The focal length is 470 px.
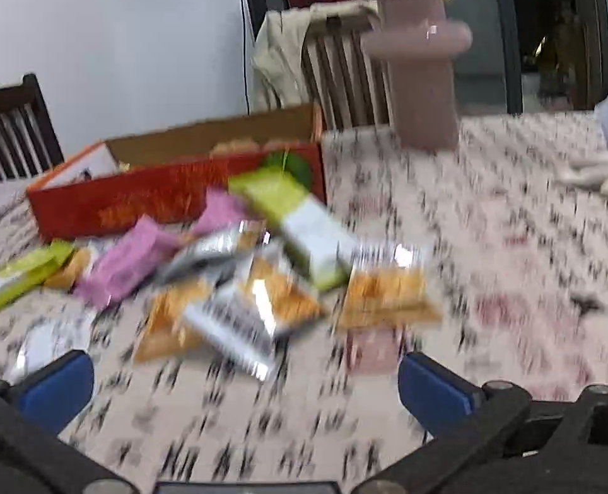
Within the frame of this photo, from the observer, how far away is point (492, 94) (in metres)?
2.18

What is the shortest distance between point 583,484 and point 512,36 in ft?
7.07

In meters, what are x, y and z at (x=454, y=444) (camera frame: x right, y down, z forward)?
(0.025, 0.032, 0.070)

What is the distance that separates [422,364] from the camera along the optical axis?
0.12 meters

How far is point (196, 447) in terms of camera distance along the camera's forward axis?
0.670 feet

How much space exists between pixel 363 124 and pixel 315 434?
4.063 feet

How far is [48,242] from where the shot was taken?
462mm

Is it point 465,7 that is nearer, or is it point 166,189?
point 166,189

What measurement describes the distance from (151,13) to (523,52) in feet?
9.30

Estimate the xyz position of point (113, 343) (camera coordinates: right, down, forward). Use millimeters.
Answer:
(-125, 65, 288)

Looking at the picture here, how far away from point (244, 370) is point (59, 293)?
0.21 metres

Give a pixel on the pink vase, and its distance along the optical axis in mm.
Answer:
[420, 68], 525 mm

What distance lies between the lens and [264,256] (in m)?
0.32

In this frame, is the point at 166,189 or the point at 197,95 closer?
the point at 166,189

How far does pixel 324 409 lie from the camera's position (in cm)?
21.9

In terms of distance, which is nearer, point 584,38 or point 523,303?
point 523,303

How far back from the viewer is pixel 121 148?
2.057 ft

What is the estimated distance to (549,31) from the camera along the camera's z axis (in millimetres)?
3082
